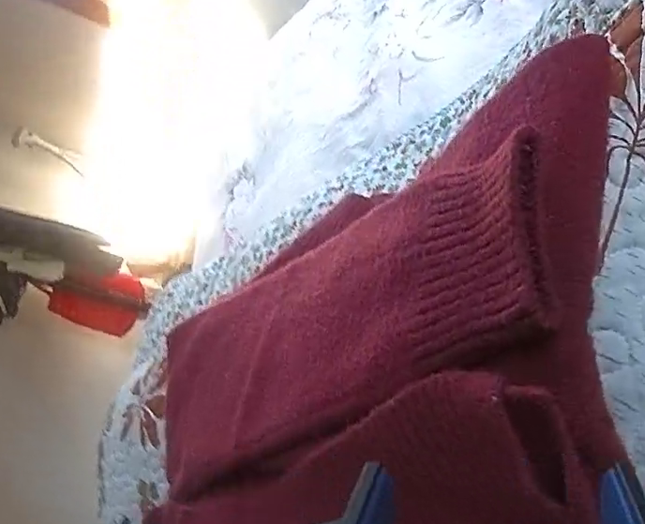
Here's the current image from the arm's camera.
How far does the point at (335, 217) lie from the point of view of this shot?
~447 mm.

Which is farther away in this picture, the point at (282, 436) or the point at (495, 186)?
The point at (282, 436).

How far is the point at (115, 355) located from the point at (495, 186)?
~2721 mm.

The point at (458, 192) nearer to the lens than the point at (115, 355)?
Yes.

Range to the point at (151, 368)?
~663 mm.

